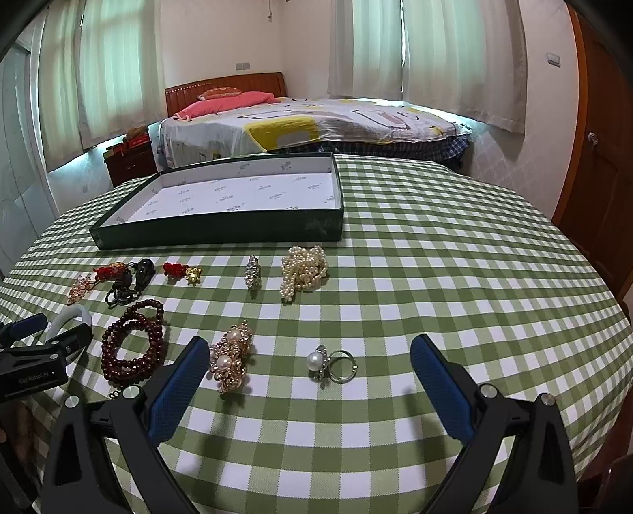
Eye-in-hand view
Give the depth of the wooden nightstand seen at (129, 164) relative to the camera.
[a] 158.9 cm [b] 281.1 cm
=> a
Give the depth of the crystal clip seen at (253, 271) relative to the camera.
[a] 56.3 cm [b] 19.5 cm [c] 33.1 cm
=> b
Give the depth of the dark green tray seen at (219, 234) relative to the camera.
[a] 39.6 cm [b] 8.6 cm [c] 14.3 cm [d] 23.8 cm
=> d
